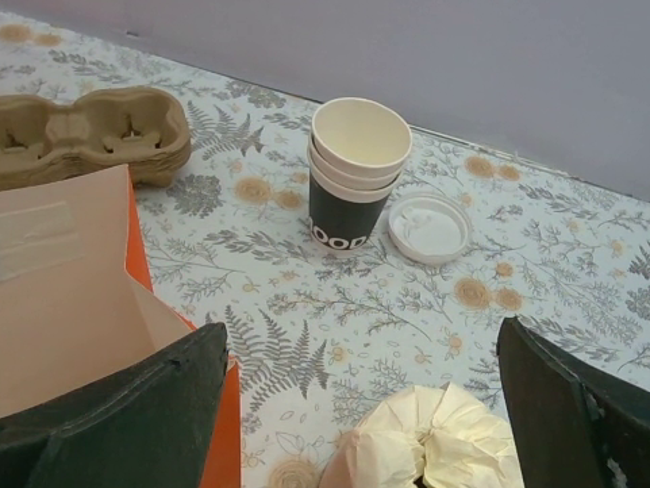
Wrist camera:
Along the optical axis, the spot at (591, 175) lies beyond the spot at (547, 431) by 60.5 cm.
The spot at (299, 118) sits 68.3 cm from the camera.
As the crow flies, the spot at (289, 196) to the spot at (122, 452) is 51.6 cm.
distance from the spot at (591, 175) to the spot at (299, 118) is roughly 40.5 cm
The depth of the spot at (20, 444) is 6.7 cm.
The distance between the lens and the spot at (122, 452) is 8.8 cm.
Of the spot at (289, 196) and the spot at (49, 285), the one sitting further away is the spot at (289, 196).
